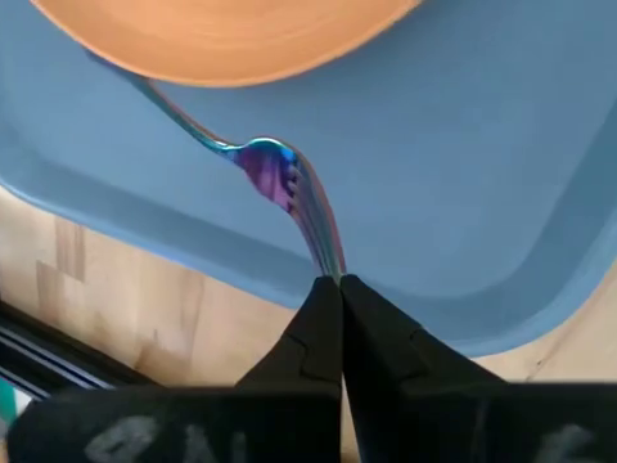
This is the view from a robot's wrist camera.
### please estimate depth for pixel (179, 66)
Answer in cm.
about 17.5 cm

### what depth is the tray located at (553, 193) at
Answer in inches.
about 6.8 in

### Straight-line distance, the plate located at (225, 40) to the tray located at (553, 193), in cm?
about 15.1 cm

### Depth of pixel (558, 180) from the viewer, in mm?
about 170 mm

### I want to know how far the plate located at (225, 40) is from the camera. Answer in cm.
about 17.8 cm

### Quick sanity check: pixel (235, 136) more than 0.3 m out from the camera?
no

